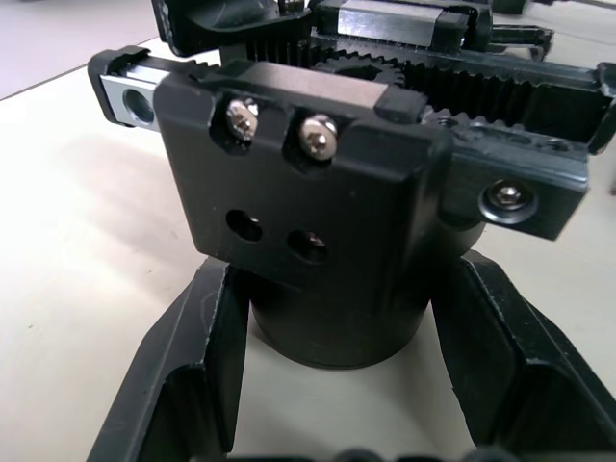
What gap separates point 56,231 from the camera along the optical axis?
0.12 meters

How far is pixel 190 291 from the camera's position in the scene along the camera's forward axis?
0.07m

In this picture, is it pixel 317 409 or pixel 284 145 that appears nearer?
pixel 284 145

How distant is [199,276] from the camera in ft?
0.24

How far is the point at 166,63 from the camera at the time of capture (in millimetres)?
68

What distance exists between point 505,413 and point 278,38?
2.98 inches

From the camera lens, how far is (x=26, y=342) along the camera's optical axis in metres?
0.09

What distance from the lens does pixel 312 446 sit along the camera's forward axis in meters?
0.08

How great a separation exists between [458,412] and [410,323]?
0.03m

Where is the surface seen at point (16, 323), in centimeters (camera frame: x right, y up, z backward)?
(-7.3, -2.3, -9.4)

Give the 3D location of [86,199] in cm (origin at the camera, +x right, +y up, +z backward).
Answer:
(-7.4, 1.0, -12.7)

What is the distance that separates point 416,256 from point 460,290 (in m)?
0.02

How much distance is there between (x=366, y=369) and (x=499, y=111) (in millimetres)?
63

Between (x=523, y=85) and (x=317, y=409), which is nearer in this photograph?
(x=523, y=85)

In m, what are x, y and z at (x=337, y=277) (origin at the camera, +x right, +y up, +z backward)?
(0.005, -0.008, -0.061)

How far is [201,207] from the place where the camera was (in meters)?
0.06

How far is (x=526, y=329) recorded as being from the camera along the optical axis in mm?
61

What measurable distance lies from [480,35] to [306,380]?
0.08 metres

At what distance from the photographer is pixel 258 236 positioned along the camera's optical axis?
0.06 m

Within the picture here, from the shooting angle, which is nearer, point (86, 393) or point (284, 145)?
point (284, 145)

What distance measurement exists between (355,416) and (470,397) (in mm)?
27
